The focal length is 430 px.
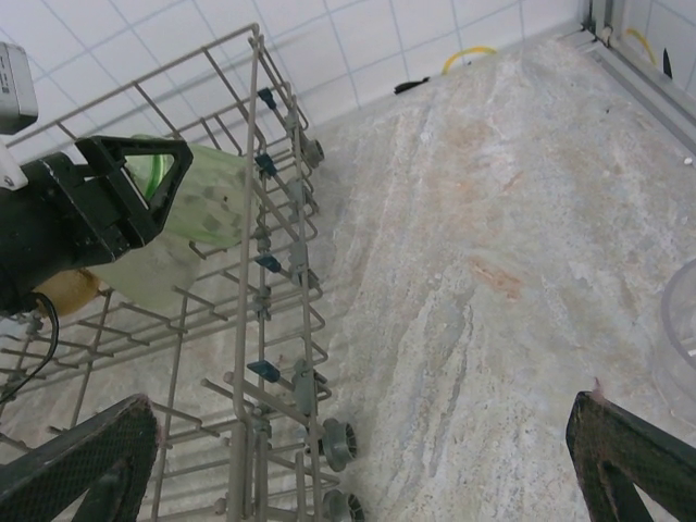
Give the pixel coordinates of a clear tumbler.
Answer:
(680, 326)

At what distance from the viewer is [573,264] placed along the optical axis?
13.19 inches

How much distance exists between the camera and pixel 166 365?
429 millimetres

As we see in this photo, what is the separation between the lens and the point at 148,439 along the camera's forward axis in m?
0.09

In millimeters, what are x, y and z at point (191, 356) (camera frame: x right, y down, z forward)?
(-161, 95, 425)

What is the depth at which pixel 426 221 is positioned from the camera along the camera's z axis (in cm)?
41.4

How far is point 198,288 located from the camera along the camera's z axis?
0.45 m

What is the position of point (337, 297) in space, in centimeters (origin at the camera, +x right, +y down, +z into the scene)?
(-1.4, 3.4, 40.1)

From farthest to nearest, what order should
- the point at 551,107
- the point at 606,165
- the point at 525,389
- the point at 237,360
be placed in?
1. the point at 551,107
2. the point at 606,165
3. the point at 525,389
4. the point at 237,360

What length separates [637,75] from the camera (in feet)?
1.47

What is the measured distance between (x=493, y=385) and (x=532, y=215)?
15.7cm

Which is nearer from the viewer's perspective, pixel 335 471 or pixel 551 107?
pixel 335 471

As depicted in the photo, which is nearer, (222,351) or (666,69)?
(222,351)

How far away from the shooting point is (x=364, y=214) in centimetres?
44.9

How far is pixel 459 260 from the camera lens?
0.38m

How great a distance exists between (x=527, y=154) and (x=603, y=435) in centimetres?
38.3

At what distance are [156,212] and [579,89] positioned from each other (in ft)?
1.40

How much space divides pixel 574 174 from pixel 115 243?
0.37 metres
